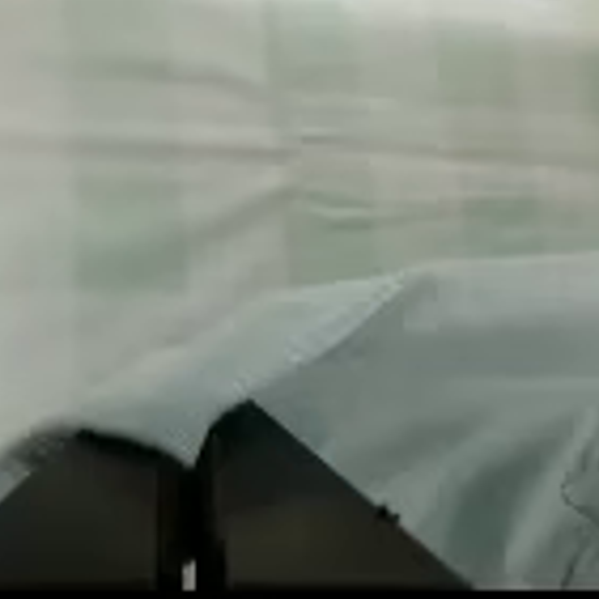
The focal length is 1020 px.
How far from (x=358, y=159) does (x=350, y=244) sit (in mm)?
34

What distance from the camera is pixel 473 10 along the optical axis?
0.417m

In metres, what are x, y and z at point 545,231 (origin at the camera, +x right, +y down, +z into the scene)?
(0.094, -0.026, 0.403)

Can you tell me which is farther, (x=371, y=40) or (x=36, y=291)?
(x=371, y=40)

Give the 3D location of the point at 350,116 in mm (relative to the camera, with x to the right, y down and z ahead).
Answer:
(19, -67, 374)

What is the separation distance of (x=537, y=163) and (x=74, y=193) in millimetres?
190

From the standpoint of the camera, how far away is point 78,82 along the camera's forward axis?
1.073 feet

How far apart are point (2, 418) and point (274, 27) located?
0.569ft

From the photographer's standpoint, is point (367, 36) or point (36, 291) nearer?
point (36, 291)

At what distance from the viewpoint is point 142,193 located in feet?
1.074

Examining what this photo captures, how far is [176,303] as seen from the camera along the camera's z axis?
1.059ft

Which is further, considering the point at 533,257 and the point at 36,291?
the point at 533,257

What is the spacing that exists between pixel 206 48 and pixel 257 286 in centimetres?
8.7

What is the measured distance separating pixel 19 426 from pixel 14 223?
0.204ft

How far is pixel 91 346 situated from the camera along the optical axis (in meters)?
0.306

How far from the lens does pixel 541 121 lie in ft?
1.371

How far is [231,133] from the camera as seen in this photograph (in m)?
0.349

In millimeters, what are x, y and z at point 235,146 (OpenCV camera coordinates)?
(-22, -52, 348)

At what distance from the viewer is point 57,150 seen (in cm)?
31.8

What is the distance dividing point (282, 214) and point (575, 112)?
15.0cm

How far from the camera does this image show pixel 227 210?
0.340 m
